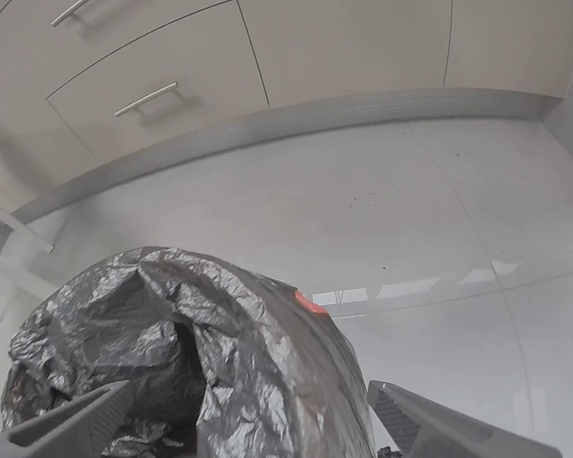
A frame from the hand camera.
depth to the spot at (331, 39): 0.407 m
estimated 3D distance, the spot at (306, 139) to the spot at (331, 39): 0.246 m
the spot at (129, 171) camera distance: 0.654 m
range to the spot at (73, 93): 0.387 m
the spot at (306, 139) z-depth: 0.615 m
